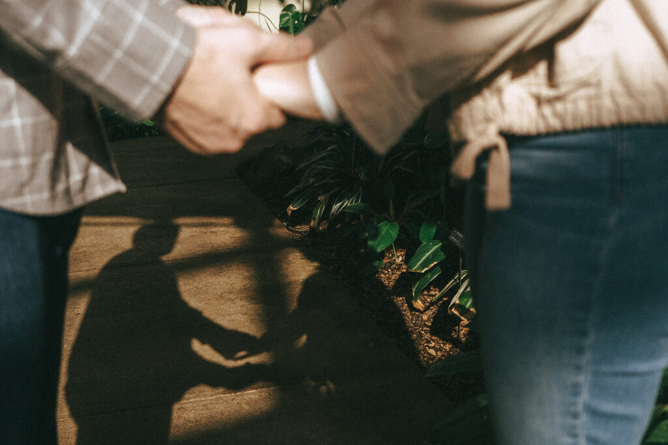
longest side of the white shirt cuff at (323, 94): 81 mm.
